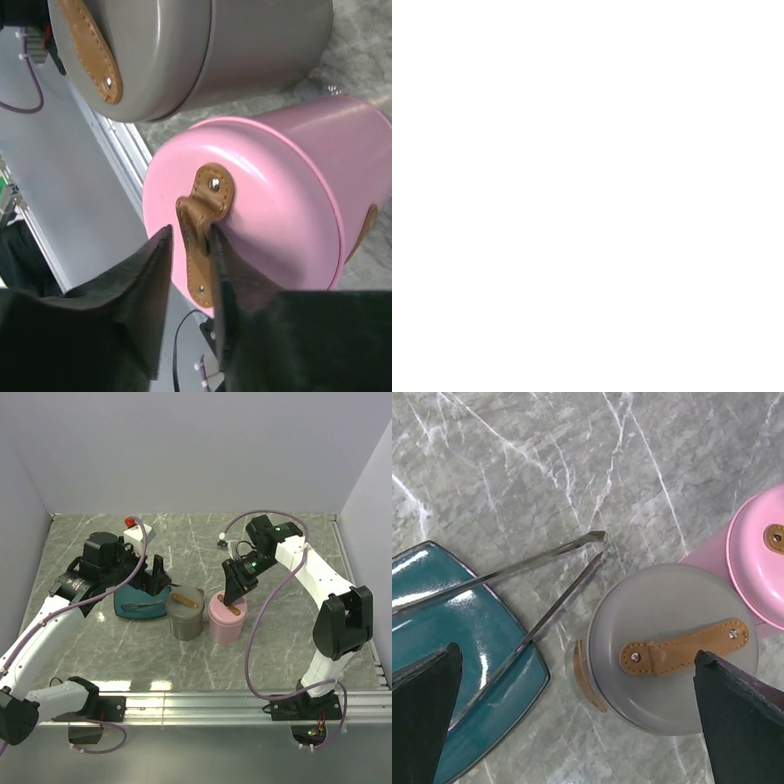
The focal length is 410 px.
The distance between the lens and the teal plate @ <417, 644> is 35.4cm.
Point <777, 499> sits 28.2cm from the camera.
The camera is separated from point <545, 512> by 42.4cm.
Comparing point <479, 651> and point <414, 696>, the more distant object is point <479, 651>.
